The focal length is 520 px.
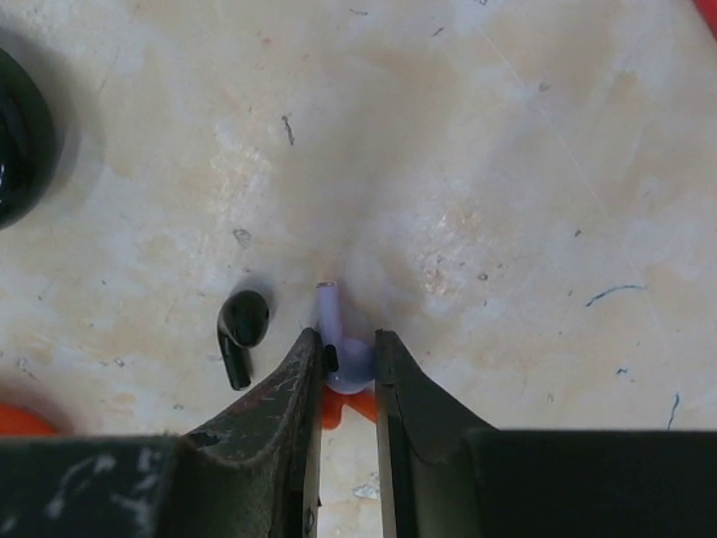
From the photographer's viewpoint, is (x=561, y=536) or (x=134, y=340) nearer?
(x=561, y=536)

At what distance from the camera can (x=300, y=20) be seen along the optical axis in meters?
0.122

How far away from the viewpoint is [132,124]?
130 mm

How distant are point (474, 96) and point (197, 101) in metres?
0.069

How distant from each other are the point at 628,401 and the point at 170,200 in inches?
5.97

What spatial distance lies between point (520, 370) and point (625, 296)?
3.8 cm

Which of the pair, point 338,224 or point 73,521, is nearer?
point 73,521

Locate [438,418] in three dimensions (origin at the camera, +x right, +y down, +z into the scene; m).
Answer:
(0.013, 0.024, 0.082)

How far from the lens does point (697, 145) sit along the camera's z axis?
0.135m

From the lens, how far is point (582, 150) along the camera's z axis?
0.135 metres

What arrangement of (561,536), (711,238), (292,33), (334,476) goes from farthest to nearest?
(334,476)
(711,238)
(292,33)
(561,536)

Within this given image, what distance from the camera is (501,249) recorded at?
144 mm

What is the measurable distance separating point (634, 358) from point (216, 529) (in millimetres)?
151

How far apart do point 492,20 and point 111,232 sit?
112 mm

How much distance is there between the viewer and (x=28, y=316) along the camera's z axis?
0.147 metres

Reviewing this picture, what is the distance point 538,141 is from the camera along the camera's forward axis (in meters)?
0.134

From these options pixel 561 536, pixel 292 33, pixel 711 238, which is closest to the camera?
pixel 561 536

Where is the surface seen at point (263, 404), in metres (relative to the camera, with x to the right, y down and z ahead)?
(-0.017, 0.024, 0.090)

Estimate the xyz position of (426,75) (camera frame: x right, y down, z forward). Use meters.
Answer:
(0.017, -0.048, 0.127)

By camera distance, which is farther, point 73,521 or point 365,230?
point 365,230

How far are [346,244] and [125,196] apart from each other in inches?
2.34

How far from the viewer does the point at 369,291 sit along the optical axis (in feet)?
0.483

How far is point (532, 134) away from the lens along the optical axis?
0.133 meters
